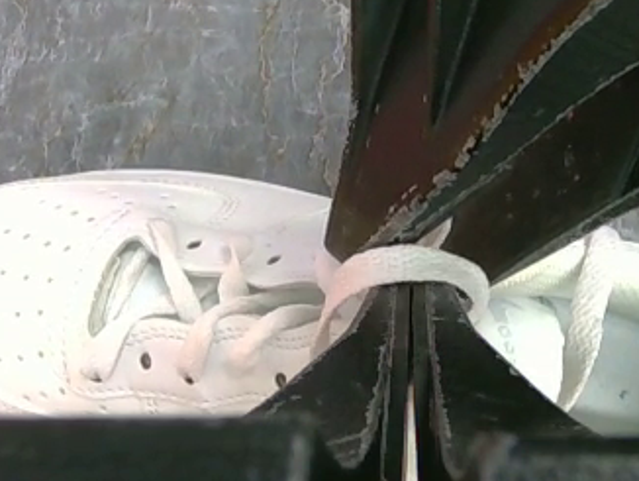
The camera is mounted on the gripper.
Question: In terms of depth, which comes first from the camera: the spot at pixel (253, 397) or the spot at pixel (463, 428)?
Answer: The spot at pixel (463, 428).

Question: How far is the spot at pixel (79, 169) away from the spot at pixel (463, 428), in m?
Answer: 0.255 metres.

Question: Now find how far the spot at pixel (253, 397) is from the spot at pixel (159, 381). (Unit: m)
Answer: 0.026 metres.

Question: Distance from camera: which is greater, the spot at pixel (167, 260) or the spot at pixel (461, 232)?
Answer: The spot at pixel (167, 260).

